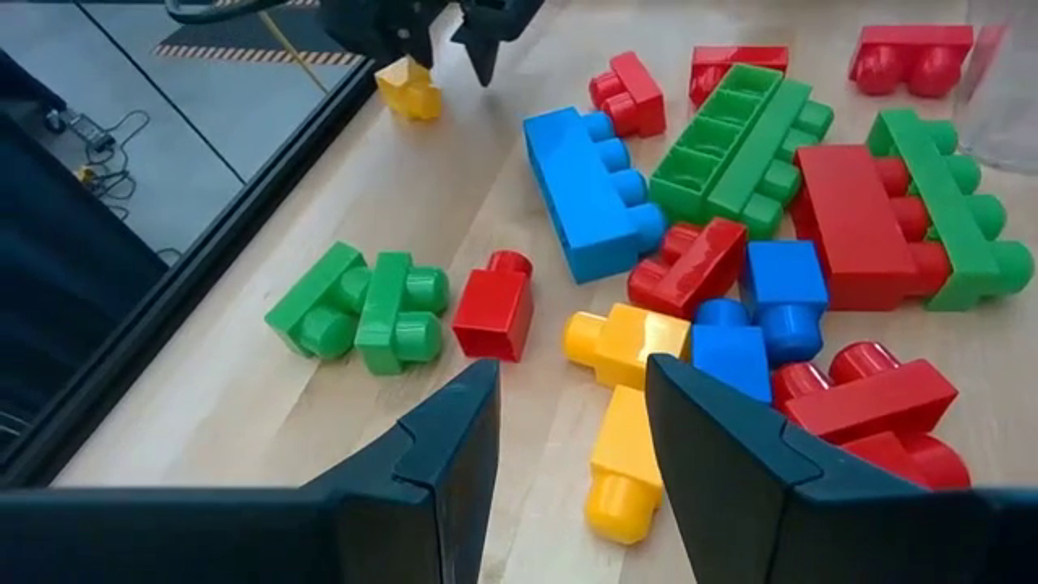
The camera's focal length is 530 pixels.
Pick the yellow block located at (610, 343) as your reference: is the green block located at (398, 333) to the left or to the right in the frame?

left

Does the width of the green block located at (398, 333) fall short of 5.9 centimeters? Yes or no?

yes

